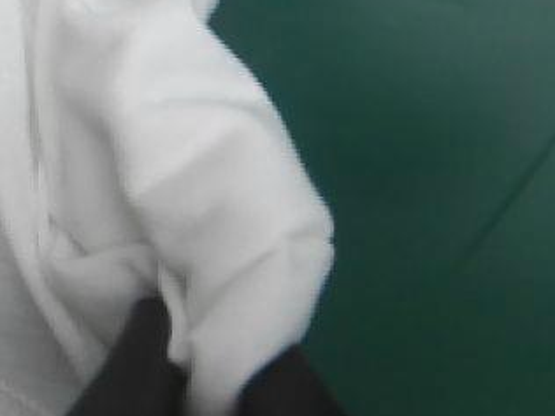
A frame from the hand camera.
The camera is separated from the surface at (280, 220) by 5 in.
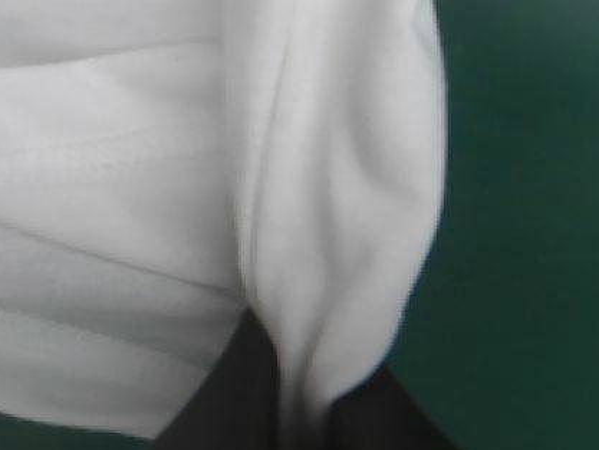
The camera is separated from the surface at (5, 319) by 6 in.
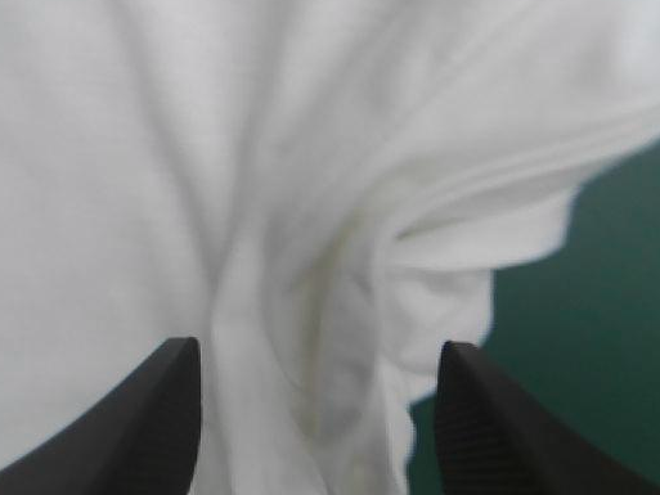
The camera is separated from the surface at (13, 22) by 6 in.
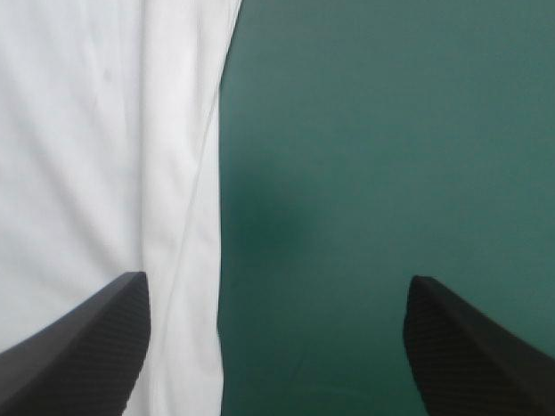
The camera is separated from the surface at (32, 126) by 10 in.
